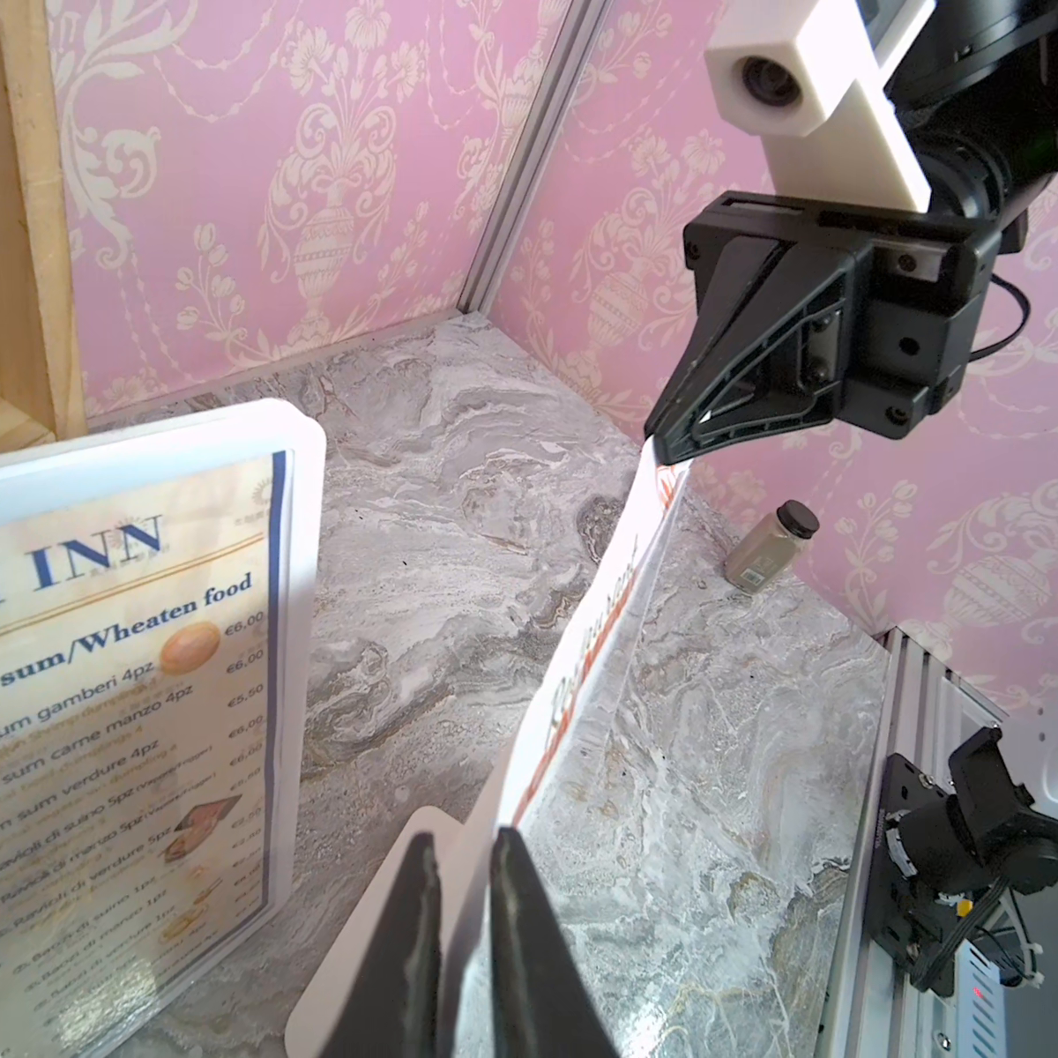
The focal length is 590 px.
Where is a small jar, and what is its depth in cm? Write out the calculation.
Pixel: (776, 541)
Edges: (734, 584), (808, 510)
Size in pixels = sqrt((808 - 734)^2 + (584 - 510)^2) = 105 px
Actual size ≈ 11.1 cm
Distance from the camera = focal length * actual size / size in pixels = 590 * 11.1 / 105 = 62.4 cm
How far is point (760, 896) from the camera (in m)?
0.461
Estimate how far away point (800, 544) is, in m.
0.645
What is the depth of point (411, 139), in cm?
63.3
